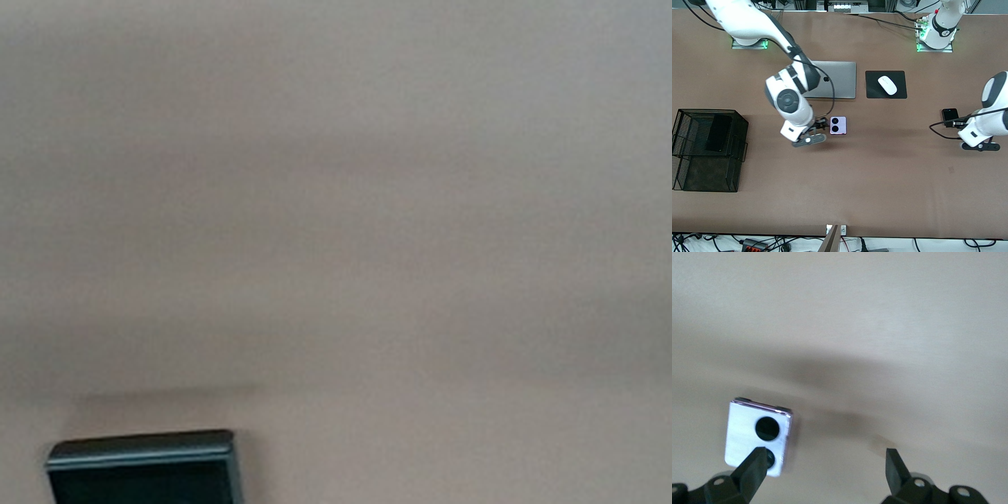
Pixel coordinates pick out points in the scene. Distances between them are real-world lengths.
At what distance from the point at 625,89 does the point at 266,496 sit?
0.196 metres

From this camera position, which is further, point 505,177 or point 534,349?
point 534,349

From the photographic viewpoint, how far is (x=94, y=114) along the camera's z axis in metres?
0.291

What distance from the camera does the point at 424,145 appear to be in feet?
0.972

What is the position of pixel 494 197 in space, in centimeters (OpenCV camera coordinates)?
(5.2, -1.8, 30.2)

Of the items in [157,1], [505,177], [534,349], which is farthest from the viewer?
[534,349]

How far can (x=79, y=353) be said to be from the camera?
12.60 inches

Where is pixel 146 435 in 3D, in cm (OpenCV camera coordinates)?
(-7.4, 7.1, 33.0)

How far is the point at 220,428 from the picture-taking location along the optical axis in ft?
1.087

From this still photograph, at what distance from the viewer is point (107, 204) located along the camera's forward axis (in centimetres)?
30.1

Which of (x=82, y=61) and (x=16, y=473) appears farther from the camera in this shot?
(x=16, y=473)

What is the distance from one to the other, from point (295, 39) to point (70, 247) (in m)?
0.107

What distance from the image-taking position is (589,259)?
1.017 feet

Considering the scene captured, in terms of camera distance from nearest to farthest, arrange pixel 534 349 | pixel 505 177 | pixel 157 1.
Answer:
pixel 157 1, pixel 505 177, pixel 534 349

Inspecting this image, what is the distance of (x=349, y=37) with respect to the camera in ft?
0.933

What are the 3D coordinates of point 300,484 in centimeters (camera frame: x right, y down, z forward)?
(-1.5, 9.2, 34.0)

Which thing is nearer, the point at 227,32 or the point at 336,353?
the point at 227,32

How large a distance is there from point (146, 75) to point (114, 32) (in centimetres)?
1.7

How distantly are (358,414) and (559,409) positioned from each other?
0.073 meters

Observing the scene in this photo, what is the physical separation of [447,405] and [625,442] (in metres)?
0.068

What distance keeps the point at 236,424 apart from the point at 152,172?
102 mm

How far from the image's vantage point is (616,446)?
0.334 m

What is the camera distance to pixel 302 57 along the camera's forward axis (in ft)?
0.939
